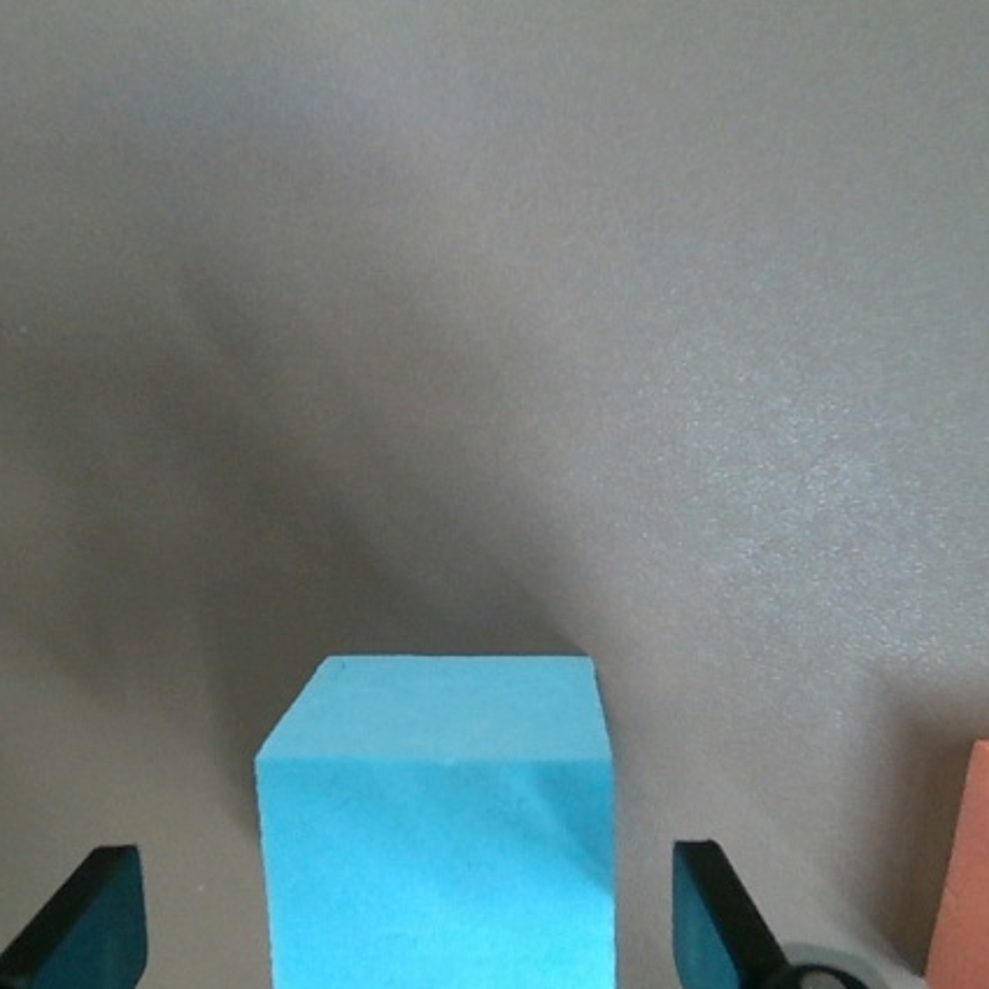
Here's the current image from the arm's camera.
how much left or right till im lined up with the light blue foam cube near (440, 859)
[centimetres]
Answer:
0.6 cm right
